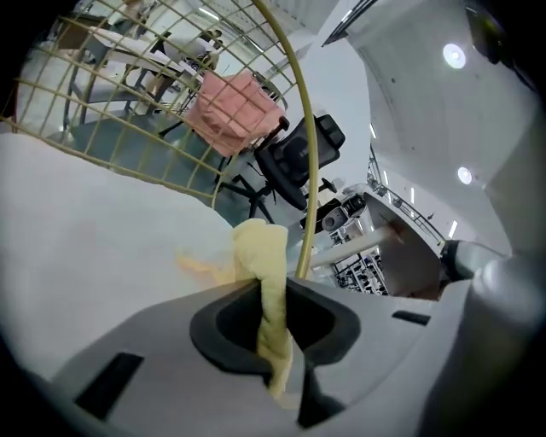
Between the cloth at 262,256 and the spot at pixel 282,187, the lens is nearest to the cloth at 262,256.
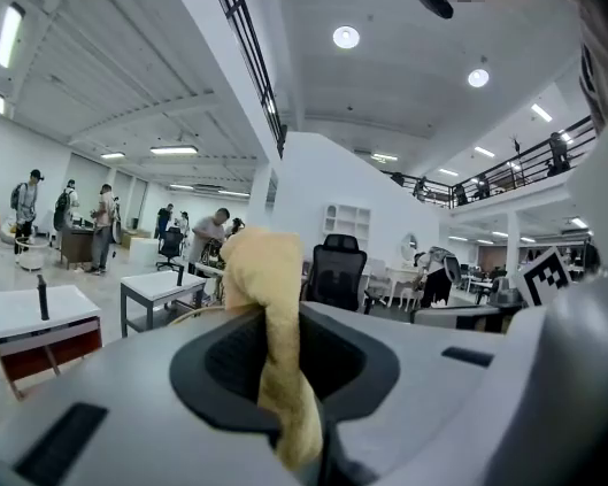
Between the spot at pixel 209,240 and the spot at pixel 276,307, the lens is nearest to the spot at pixel 276,307.
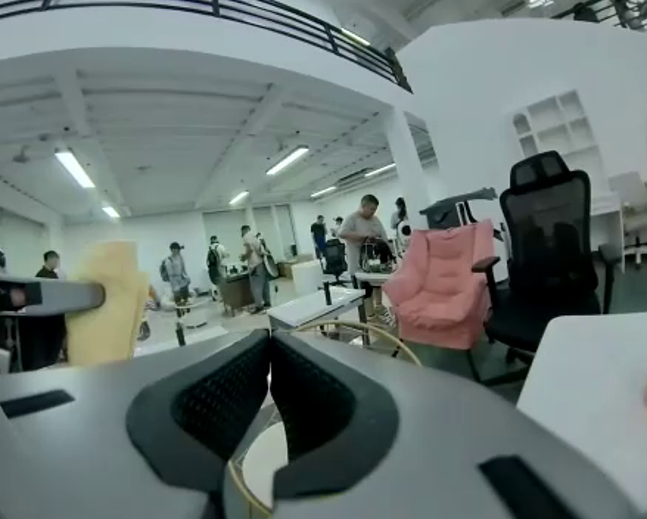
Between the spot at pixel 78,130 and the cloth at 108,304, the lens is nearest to the cloth at 108,304.
